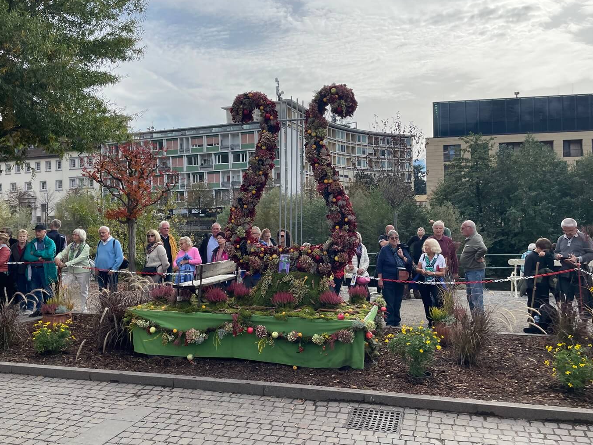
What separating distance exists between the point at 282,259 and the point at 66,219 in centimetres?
4518

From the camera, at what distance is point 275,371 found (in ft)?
22.5

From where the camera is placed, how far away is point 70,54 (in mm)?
11514

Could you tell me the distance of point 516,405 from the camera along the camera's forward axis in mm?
5543

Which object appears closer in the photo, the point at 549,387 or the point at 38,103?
the point at 549,387

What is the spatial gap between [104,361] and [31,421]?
77.7 inches

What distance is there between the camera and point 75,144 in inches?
497

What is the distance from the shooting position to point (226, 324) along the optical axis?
23.4 ft

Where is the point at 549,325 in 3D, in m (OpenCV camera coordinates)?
(3.76, 1.53, 7.82)

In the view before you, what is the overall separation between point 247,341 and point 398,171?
23897 mm

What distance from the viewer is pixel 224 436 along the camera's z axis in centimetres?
510

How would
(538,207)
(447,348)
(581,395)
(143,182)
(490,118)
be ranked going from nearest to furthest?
(581,395) → (447,348) → (143,182) → (538,207) → (490,118)

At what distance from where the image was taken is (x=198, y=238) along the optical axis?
1157 inches

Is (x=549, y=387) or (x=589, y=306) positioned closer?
(x=549, y=387)

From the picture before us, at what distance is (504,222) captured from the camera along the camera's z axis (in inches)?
1261

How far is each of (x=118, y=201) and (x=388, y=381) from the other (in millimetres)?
20018

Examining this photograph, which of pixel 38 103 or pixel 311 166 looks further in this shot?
pixel 38 103

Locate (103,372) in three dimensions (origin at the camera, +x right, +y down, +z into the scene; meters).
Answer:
(-2.58, 2.01, 7.01)

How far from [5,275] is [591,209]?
3126cm

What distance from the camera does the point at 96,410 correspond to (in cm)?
588

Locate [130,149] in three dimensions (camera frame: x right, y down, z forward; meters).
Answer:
(-6.97, -3.06, 21.94)

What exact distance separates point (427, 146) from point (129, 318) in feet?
200

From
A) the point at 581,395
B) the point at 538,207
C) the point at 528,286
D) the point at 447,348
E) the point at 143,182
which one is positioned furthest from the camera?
the point at 538,207
